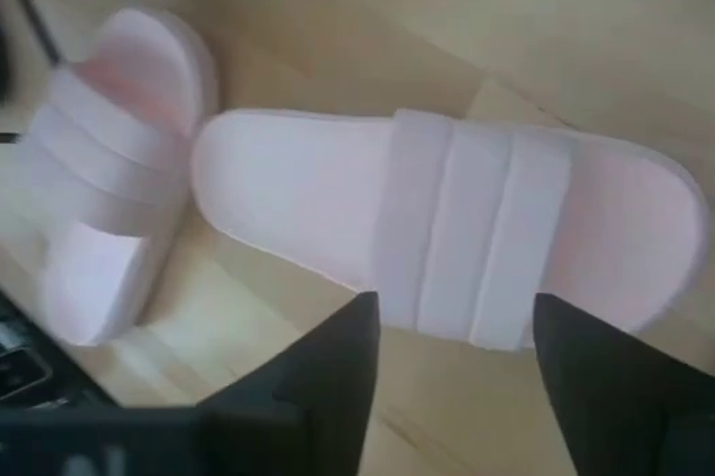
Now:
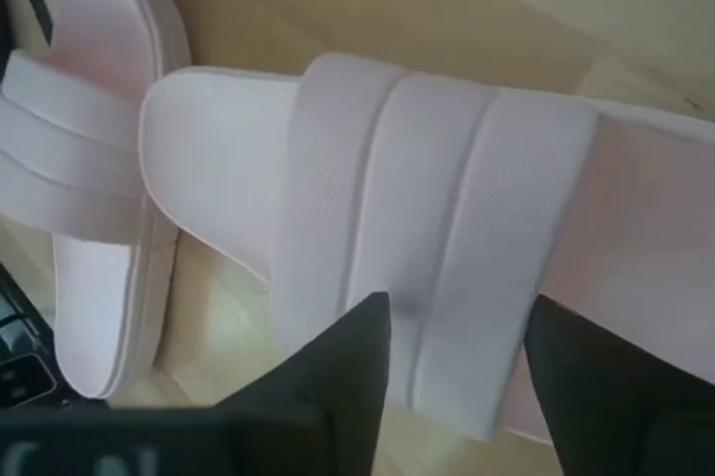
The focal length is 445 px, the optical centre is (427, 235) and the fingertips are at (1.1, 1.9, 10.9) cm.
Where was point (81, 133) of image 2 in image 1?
[129, 157]
